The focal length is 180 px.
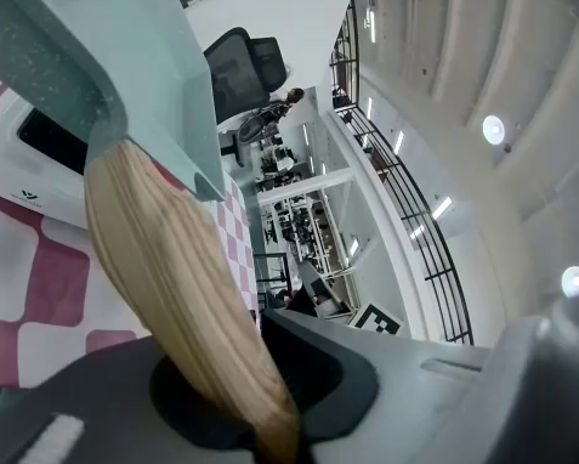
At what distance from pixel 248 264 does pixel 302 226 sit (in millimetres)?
3484

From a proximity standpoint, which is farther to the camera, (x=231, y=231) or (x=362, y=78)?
(x=362, y=78)

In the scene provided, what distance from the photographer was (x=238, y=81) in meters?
0.879

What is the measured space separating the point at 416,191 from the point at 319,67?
3.180 m

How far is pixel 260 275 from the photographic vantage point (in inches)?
129.39

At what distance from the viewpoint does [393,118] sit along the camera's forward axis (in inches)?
222.72

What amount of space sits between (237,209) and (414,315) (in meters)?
3.591

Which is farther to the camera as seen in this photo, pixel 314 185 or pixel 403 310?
pixel 314 185

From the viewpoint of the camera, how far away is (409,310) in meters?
2.893

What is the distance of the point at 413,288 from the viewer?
9.806 ft

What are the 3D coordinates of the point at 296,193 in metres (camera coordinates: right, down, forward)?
(0.174, -0.866, 4.113)

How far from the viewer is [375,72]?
17.575ft

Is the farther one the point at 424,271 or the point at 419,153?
the point at 419,153

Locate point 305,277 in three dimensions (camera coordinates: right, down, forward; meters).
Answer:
(0.028, 0.077, 0.310)

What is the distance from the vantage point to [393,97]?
15.973 ft

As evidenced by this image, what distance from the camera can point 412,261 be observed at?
10.056ft

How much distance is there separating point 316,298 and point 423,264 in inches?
161.80

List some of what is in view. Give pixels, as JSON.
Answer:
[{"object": "pan", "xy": [106, 26]}, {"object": "handle", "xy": [179, 293]}, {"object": "stove", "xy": [23, 164]}]
